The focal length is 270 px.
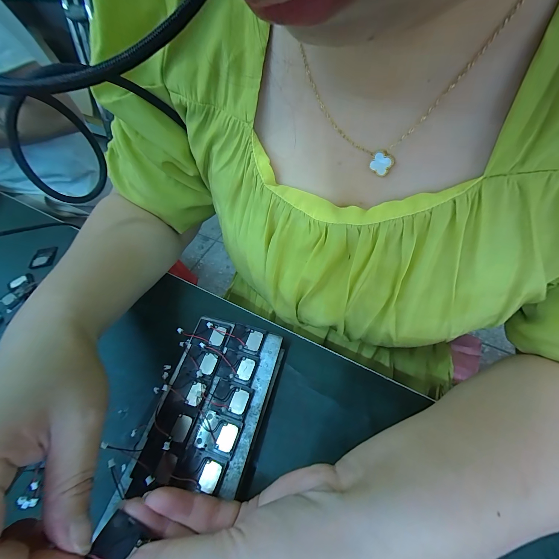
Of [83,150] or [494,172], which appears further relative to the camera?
[83,150]

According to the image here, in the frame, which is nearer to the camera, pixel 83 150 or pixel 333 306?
pixel 333 306

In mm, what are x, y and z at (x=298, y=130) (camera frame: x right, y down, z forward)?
(13, -101, 181)

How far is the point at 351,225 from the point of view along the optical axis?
0.171m

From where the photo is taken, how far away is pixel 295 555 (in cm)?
9.9

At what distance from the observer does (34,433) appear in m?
0.116

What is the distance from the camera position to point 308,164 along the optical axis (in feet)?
0.623

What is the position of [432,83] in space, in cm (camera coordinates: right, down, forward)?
(7.5, -9.6, 13.1)

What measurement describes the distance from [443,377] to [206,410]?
30.1 cm

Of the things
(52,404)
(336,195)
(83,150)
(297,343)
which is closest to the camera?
(52,404)

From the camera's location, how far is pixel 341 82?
0.493 ft

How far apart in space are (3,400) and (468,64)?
25.5 centimetres

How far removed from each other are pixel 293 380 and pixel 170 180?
21.5 cm

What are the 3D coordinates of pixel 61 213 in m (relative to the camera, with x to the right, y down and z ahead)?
(-0.537, -0.163, 0.660)

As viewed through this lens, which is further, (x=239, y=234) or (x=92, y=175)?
(x=92, y=175)

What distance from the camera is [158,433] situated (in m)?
0.199

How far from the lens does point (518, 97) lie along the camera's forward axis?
0.115 metres

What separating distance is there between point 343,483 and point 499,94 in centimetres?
19.6

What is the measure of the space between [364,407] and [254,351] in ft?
0.324

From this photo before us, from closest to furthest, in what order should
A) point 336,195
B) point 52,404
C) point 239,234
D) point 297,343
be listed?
1. point 52,404
2. point 336,195
3. point 239,234
4. point 297,343

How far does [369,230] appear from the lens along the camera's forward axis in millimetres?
165

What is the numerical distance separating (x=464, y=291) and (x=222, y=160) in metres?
0.188

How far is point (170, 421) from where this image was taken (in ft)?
0.668
